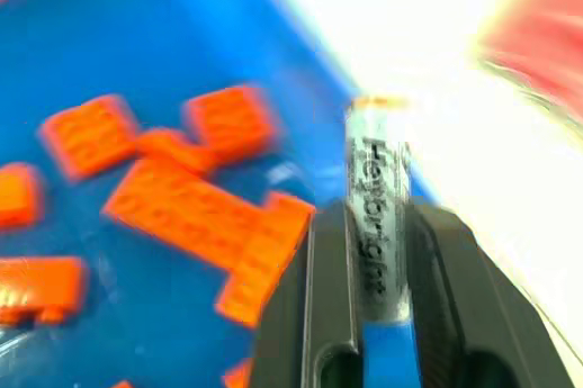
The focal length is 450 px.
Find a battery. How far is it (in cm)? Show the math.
Pixel: (376, 129)
Edge pixels: (376, 96), (380, 321)
Span in the image = √((380 - 376)² + (321 - 96)²) = 225 px
Physical span ≈ 4.7 cm
Distance = focal length × physical span / span in the image = 450 × 4.7 / 225 = 9.4 cm
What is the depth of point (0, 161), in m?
0.19
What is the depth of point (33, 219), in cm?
18.1
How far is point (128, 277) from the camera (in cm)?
18.0
